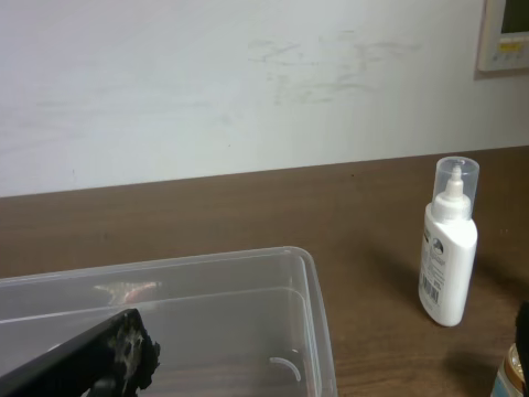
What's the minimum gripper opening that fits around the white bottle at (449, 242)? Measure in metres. 0.039 meters
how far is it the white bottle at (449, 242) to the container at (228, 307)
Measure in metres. 0.175 meters
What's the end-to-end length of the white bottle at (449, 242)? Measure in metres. 0.144 meters
